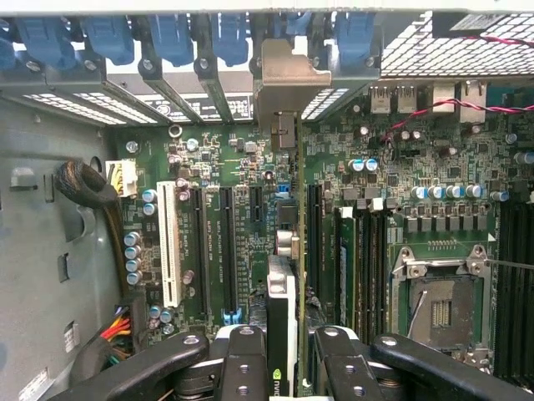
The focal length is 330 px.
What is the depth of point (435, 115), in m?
0.214
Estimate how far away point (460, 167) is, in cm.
23.6
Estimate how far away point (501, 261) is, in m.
0.226
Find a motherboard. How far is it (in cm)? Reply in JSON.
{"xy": [403, 202], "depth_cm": 23.7}
